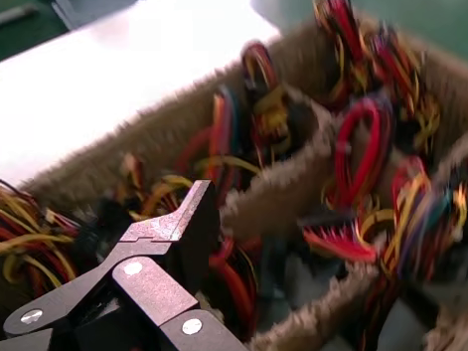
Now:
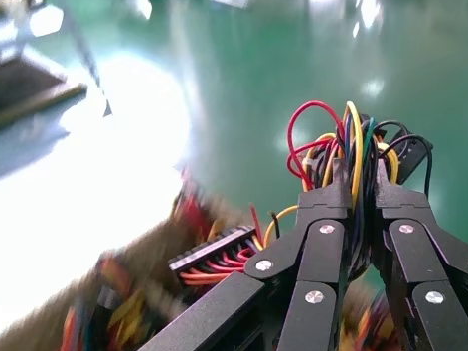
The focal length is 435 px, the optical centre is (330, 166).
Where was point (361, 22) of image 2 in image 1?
out of view
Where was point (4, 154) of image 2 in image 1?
[100, 7]
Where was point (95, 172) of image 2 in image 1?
[197, 16]
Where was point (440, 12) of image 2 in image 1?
out of view
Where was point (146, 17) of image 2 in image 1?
out of view
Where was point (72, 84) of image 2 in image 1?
out of view
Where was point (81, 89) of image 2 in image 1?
out of view
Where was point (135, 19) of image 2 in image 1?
out of view
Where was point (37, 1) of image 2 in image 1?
out of view
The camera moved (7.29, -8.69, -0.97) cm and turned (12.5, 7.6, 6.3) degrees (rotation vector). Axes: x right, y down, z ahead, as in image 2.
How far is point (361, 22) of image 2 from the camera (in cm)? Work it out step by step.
Same point in image 1: out of view, so can't triangulate
Depth ≈ 304.8 cm
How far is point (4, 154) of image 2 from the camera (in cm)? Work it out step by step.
Same point in image 1: (100, 7)
Lens distortion: too large to triangulate
Depth ≈ 143.6 cm
